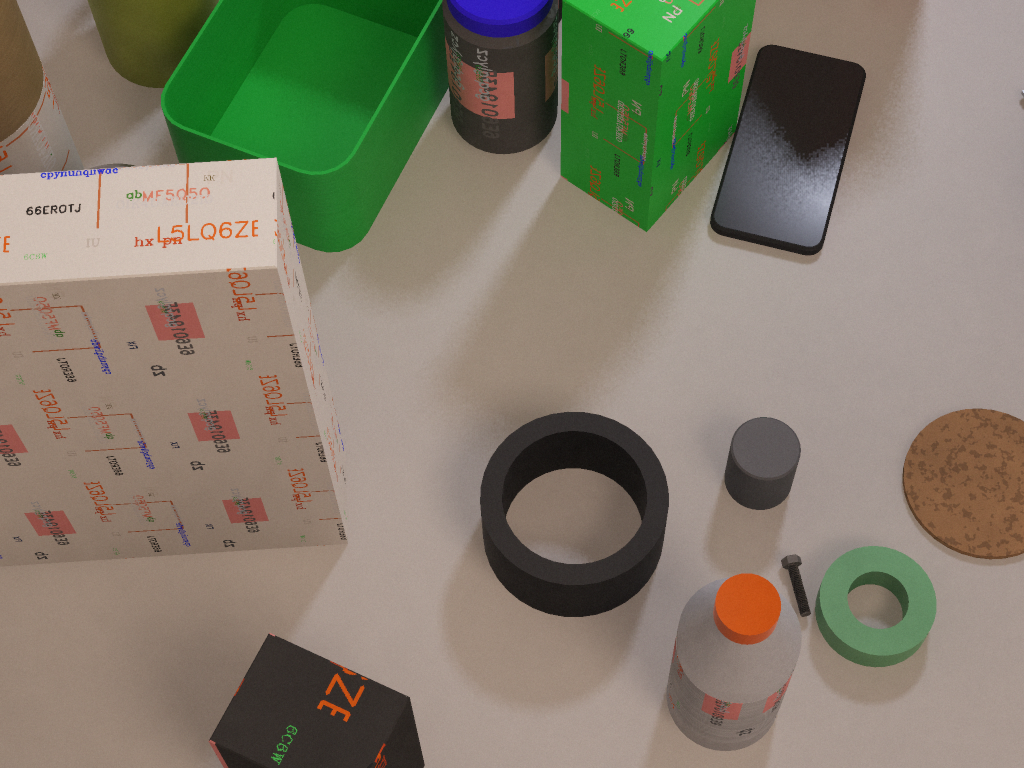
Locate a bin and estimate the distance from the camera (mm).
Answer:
(313,101), 1138 mm

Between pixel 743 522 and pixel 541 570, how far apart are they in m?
0.129

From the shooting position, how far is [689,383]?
104.8 cm

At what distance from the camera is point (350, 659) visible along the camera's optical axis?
97.7 centimetres

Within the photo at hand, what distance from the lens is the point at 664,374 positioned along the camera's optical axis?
1051 millimetres

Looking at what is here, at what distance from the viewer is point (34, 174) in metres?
0.766

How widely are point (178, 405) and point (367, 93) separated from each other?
35.5 centimetres

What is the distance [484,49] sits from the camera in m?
1.025

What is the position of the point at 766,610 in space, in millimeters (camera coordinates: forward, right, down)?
(840, 116, 103)

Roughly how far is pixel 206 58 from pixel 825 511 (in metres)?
0.443

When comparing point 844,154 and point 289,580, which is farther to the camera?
point 844,154

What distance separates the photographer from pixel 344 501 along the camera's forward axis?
1.002m

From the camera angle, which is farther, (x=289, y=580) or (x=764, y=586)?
(x=289, y=580)

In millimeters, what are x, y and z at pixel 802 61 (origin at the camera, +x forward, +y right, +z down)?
(1139, 180, -199)

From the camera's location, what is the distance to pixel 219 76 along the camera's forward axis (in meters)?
1.109

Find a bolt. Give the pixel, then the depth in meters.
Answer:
(797, 582), 0.985 meters

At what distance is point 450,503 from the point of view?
3.337 feet

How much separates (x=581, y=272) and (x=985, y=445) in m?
0.251

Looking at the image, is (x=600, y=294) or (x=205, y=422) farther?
(x=600, y=294)
